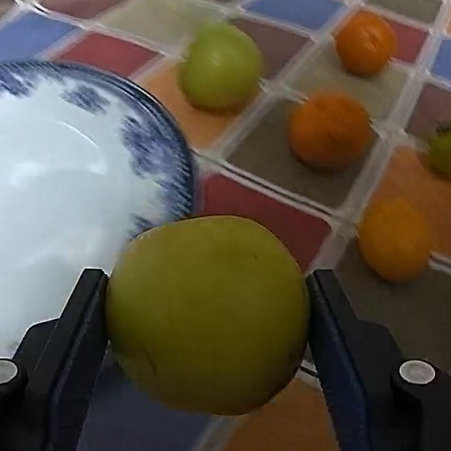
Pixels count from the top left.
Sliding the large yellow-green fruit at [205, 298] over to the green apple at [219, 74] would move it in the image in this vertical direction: up.
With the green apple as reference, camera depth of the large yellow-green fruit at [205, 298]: closer.
